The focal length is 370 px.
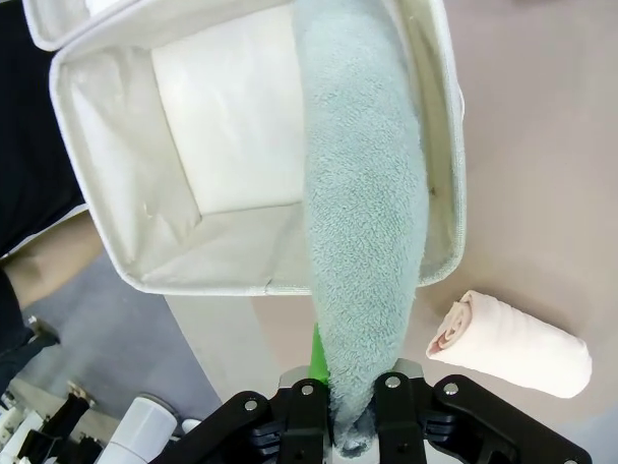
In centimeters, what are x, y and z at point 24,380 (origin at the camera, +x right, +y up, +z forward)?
(-384.8, -197.0, 360.0)

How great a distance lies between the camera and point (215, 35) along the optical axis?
0.31 meters

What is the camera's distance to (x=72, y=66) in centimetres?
23.4

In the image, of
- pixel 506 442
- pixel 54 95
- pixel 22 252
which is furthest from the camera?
pixel 22 252

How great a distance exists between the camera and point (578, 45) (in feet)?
0.78

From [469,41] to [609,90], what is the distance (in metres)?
0.15

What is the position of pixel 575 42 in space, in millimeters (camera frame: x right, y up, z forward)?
(241, 174, 237)

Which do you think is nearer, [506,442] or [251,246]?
[506,442]

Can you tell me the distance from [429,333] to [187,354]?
6.389 ft

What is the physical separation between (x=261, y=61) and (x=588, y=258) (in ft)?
1.33

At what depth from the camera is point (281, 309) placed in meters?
0.46

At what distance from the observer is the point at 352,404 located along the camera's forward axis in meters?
0.11

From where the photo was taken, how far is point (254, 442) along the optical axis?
3.72 inches

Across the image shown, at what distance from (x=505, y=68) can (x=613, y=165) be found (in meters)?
0.16

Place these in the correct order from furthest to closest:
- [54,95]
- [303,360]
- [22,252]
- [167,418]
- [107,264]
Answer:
[167,418] > [107,264] > [303,360] > [22,252] > [54,95]

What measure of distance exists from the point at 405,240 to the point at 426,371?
0.41m

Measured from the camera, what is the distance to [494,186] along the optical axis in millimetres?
325

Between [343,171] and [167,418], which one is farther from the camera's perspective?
[167,418]

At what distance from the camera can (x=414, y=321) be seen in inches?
16.75

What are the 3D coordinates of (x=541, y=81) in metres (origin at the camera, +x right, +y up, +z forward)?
(0.209, 0.137, 0.266)

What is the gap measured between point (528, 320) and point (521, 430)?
341mm

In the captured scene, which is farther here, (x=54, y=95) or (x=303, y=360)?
(x=303, y=360)

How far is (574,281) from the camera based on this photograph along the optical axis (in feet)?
1.15
